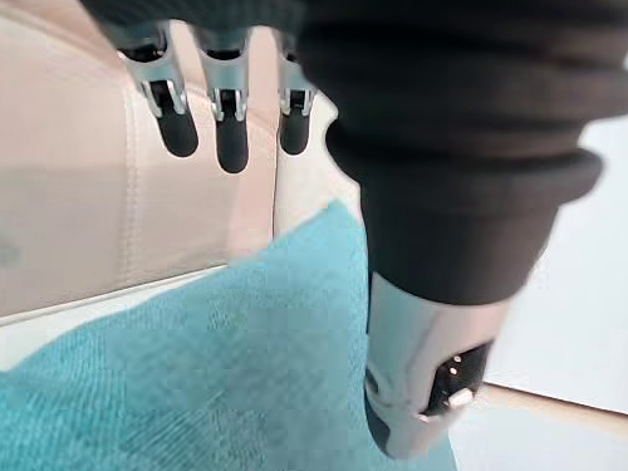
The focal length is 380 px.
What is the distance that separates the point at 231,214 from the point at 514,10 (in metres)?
0.365

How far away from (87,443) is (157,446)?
0.019 metres

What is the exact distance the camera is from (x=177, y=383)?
13.1 cm

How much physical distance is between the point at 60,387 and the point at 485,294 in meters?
0.120

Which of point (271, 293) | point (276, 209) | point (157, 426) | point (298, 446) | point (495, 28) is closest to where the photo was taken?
point (495, 28)

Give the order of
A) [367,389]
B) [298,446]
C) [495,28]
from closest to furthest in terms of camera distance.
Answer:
1. [495,28]
2. [367,389]
3. [298,446]

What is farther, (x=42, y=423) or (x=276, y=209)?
(x=276, y=209)

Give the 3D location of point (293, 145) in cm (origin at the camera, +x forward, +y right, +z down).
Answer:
(17.7, -1.0, -4.2)

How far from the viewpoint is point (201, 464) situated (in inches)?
4.52

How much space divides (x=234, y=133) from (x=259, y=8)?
0.107m

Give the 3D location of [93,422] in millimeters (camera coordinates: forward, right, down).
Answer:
(105, -62, 53)

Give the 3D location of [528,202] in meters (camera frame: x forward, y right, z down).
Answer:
(0.056, 0.030, -0.005)

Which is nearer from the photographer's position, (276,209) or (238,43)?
(238,43)

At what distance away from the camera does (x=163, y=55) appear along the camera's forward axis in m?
0.126

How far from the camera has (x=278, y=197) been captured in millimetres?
530

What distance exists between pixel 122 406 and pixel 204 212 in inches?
9.65

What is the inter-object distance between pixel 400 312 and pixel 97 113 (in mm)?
236

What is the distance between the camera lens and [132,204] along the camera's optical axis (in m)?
0.261

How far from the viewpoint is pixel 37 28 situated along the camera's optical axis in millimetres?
193

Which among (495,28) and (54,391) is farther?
(54,391)

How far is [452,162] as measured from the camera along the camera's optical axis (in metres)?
0.053

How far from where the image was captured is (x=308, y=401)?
0.517ft

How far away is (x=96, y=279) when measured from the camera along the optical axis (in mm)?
242
